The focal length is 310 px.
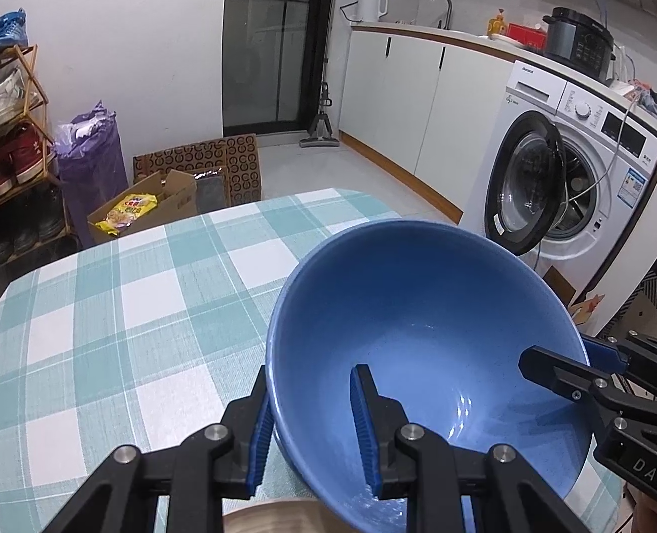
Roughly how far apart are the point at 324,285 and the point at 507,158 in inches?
42.47

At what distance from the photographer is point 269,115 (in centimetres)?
178.6

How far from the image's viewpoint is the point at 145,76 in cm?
77.2

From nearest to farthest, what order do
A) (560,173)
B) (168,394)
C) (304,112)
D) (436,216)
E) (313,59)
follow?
(168,394)
(560,173)
(436,216)
(313,59)
(304,112)

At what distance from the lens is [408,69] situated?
4.364 feet

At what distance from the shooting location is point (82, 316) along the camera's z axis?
282 millimetres

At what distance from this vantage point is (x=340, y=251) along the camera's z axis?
16.2 centimetres

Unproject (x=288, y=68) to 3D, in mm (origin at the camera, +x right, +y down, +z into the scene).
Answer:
(-229, -1242, 1618)

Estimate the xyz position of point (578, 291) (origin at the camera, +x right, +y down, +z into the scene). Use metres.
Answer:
(0.875, 0.060, 0.811)

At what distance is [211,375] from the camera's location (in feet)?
0.856

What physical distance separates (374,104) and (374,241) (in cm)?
177.7

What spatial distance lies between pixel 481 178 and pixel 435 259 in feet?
3.627

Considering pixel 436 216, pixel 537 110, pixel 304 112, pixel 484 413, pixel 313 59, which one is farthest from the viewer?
pixel 304 112

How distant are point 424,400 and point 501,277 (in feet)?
0.302

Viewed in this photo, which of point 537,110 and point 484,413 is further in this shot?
point 537,110

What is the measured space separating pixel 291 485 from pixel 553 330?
21.9cm

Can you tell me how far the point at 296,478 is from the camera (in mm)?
201

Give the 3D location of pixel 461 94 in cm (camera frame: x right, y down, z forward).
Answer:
(59.3, -77.5, 112.5)

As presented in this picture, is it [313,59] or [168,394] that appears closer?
[168,394]

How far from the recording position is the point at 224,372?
26.7 centimetres

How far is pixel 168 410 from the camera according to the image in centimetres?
22.7

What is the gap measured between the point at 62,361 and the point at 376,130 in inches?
72.71

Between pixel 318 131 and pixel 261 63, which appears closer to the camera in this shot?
pixel 261 63
